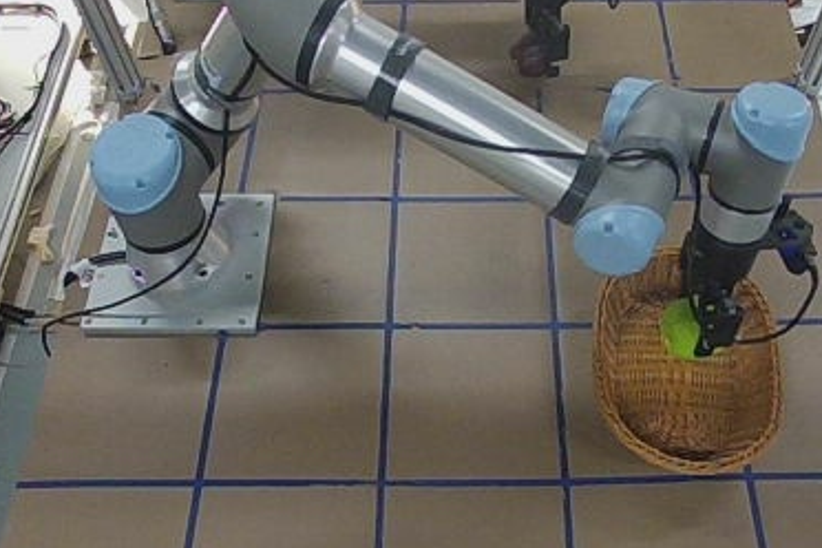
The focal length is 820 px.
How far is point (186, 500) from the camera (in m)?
1.056
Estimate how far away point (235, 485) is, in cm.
106.6
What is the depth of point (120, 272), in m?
1.206
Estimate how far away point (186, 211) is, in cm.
109.0
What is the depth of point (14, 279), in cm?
214.0
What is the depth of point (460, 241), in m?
1.259
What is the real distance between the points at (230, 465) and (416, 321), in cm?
32.7
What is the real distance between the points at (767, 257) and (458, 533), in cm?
63.2
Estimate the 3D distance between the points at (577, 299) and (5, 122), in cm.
191.4
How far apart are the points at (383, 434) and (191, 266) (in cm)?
37.1
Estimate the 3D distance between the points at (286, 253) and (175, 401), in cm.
28.5
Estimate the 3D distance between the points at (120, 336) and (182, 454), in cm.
21.9
